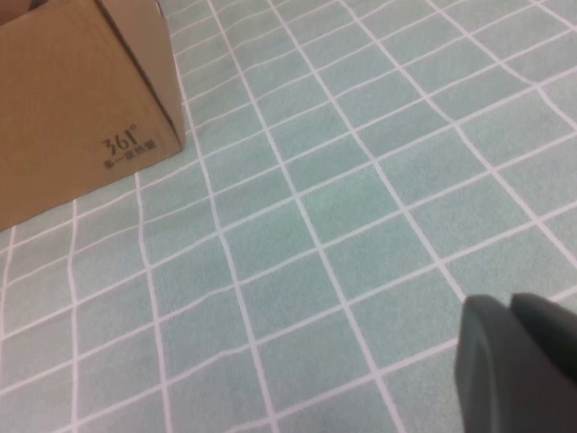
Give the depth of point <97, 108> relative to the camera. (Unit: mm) 339 mm
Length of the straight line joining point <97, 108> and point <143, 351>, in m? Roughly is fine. 0.15 m
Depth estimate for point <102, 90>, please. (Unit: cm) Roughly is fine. 33 cm
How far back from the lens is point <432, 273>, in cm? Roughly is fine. 24 cm
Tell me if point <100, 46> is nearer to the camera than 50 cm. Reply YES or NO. YES
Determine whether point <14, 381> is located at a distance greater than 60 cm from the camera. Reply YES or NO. NO
